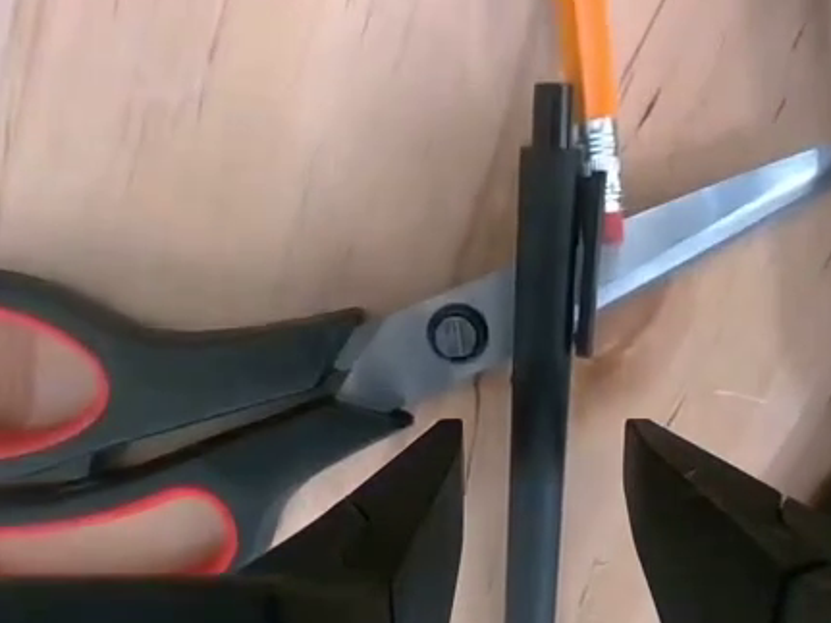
Query: If arms enter from the left and right edges of the photo and the nearer arm always does the grasp, should the right arm take the orange pencil at pixel x=583, y=64?
Result: yes
Query: If the two objects switched spots, which would shift right in the camera's view, the orange pencil at pixel x=583, y=64 or the red-handled scissors at pixel x=330, y=371?
Result: the red-handled scissors
Query: With y growing downward, would a filter keeping objects whose y is smaller than the y of the red-handled scissors at pixel x=330, y=371 keep the orange pencil at pixel x=583, y=64?
Result: yes
